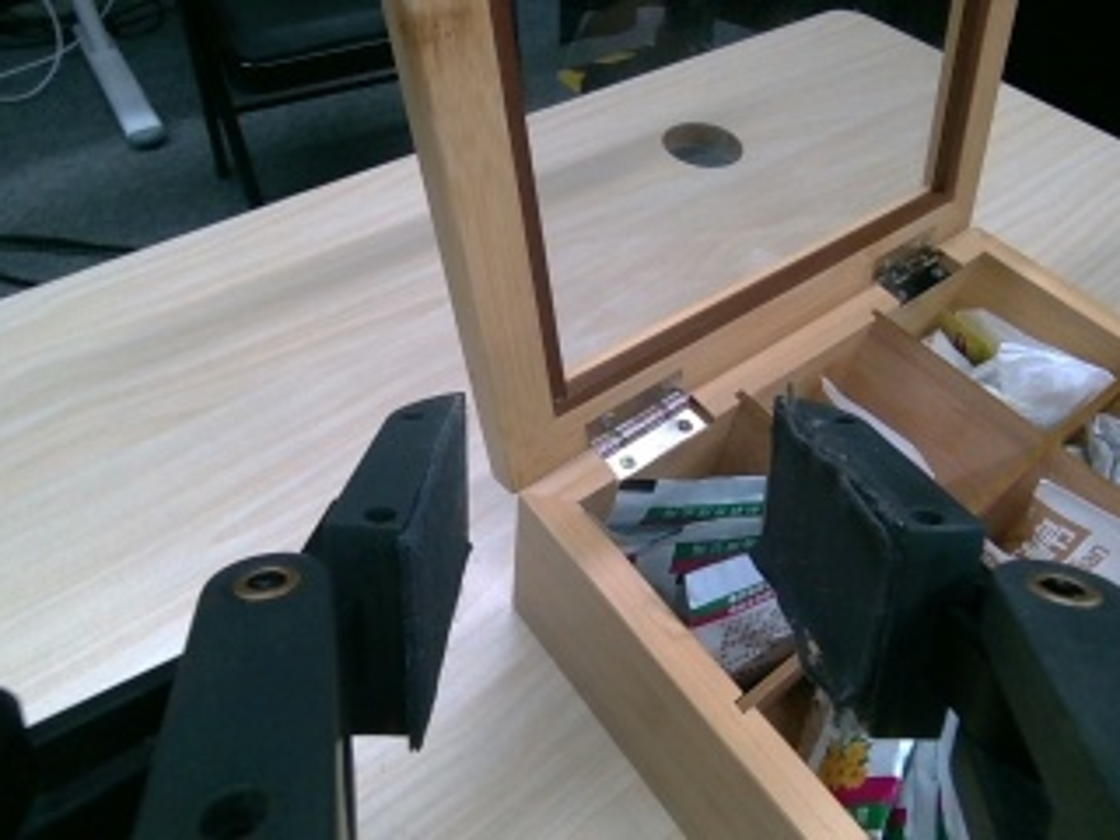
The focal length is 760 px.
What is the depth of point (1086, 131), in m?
0.501
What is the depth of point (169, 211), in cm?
136.5
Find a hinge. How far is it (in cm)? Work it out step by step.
Position in the image: (652, 425)
Edges: (628, 400), (661, 454)
Span in pixels = √((661 - 628)² + (454 - 400)²) = 63 px
Actual span ≈ 1.9 cm
Depth = focal length × actual span / span in pixels = 760 × 1.9 / 63 = 22.9 cm
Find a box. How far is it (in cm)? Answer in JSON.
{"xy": [614, 393], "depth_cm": 22.4}
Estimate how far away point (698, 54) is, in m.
0.202
